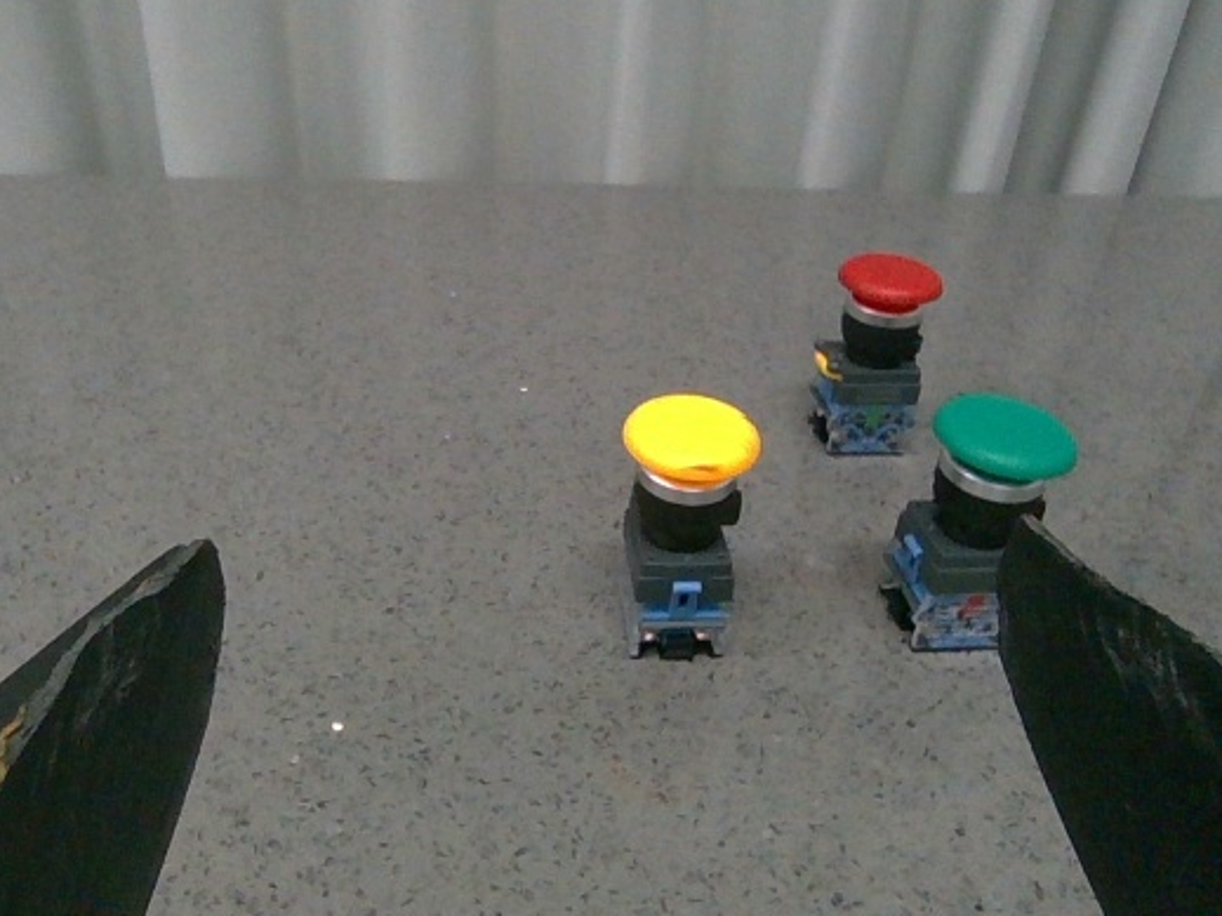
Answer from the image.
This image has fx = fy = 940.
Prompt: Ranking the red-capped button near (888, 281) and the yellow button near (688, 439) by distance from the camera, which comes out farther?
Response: My answer is the red-capped button.

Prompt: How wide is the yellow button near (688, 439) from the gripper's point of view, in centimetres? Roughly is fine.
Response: Around 4cm across.

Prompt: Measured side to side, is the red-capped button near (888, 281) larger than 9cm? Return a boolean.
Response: False

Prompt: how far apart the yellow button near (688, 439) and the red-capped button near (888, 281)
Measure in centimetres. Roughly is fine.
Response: Close to 14cm.

